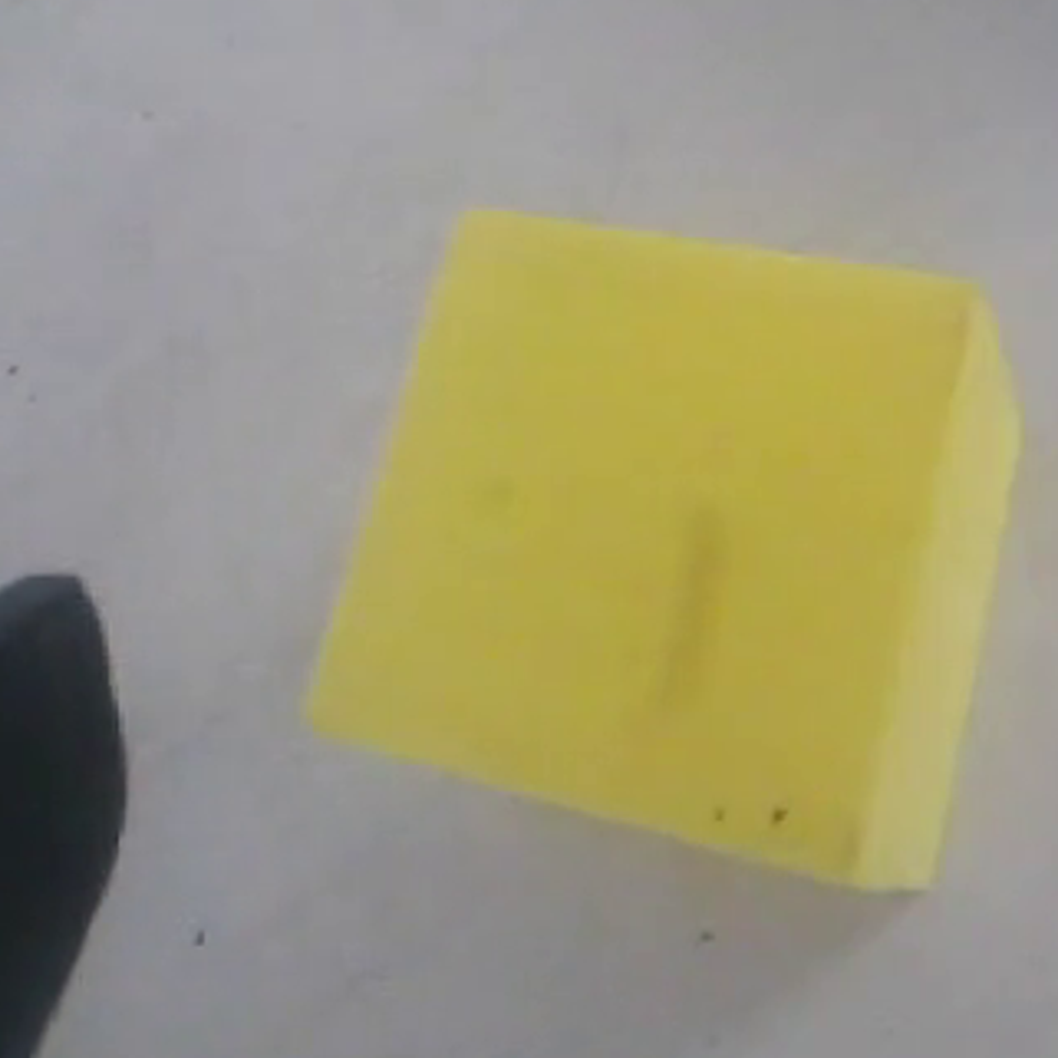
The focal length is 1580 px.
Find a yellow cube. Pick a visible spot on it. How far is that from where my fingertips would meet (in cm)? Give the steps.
Where the fingertips would meet: pixel (656, 720), depth ≈ 12.1 cm
Yellow cube: pixel (670, 578), depth ≈ 15.8 cm
Forward = object depth - fingertip depth = 15.8 - 12.1 = 3.7 cm
Right of the fingertips ≈ 0.1 cm
Down from the fingertips ≈ -0.6 cm
Total distance = √(forward² + right² + down²) = √(3.7² + 0.1² + (-0.6)²) = 3.7 cm
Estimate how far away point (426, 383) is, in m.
0.175
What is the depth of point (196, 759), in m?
0.234
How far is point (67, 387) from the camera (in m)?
0.263
